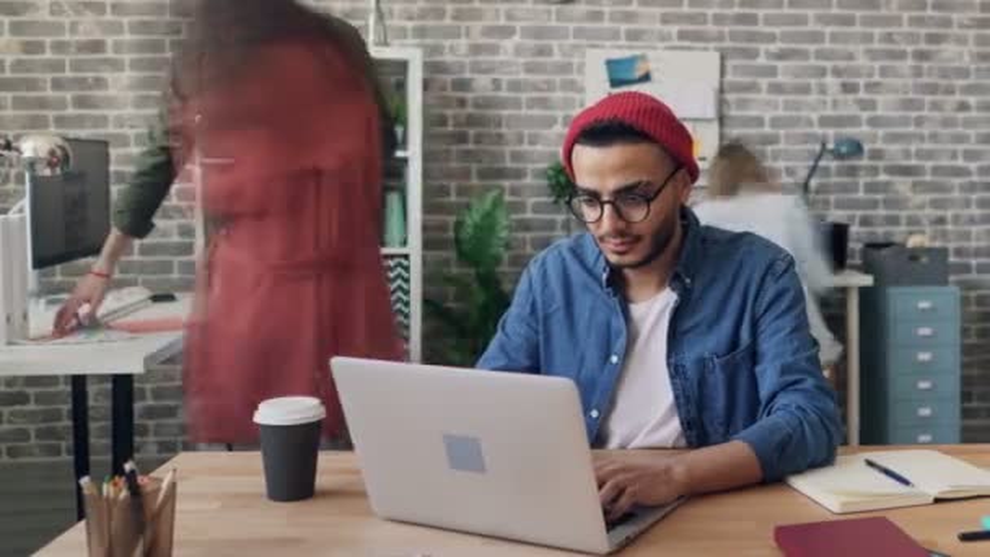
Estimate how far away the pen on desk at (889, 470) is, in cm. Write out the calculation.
Opposite edges: (864, 459), (913, 486)
Actual size ≈ 7.7 cm
Apparent size = √((913 − 864)² + (486 − 459)²) = 56 px
Focal length ≈ 1000 px
Distance from the camera = focal length × actual size / apparent size = 1000 × 7.7 / 56 = 137.5 cm
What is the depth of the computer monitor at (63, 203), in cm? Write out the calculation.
Opposite edges: (66, 137), (73, 261)
Actual size ≈ 36.7 cm
Apparent size = √((73 − 66)² + (261 − 137)²) = 124 px
Distance from the camera = focal length × actual size / apparent size = 1000 × 36.7 / 124 = 296.0 cm
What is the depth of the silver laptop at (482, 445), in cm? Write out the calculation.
Opposite edges: (353, 447), (679, 504)
Actual size ≈ 37.4 cm
Apparent size = √((679 − 353)² + (504 − 447)²) = 331 px
Distance from the camera = focal length × actual size / apparent size = 1000 × 37.4 / 331 = 113.0 cm
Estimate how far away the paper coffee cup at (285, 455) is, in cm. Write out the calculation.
Opposite edges: (289, 396), (289, 502)
Actual size ≈ 14.1 cm
Apparent size = 502 − 396 = 106 px
Distance from the camera = focal length × actual size / apparent size = 1000 × 14.1 / 106 = 133.0 cm
